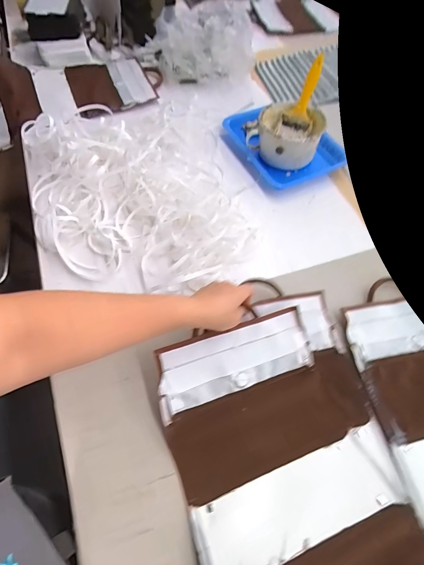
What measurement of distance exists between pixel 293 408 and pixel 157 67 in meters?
0.972

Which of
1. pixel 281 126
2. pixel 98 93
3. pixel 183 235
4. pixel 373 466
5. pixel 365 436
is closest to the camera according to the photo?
pixel 373 466

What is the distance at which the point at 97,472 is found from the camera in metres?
0.424

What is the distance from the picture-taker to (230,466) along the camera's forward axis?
1.402 feet

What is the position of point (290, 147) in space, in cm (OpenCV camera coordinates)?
(17.1, -29.2, 67.2)

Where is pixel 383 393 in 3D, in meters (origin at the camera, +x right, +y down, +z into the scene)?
(0.266, 0.172, 0.483)

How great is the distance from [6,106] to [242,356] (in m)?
0.890

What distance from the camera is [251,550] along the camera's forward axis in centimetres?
36.7

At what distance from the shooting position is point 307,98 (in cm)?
68.3

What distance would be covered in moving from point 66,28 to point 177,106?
0.389m

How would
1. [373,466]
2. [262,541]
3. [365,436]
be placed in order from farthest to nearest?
1. [365,436]
2. [373,466]
3. [262,541]

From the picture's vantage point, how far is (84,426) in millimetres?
446

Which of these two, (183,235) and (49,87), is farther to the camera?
(49,87)

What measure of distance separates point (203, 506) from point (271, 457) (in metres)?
0.109

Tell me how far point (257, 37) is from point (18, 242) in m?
1.138

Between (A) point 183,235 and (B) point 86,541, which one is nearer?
(B) point 86,541

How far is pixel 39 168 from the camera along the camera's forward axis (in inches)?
28.26

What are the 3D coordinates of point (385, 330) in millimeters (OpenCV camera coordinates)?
(296, 82, 530)

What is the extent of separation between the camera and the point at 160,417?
1.461ft

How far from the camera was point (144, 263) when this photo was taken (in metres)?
0.578

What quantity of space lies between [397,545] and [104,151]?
0.835m

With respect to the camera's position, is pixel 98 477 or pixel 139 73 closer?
pixel 98 477

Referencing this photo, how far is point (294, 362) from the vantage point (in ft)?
1.613
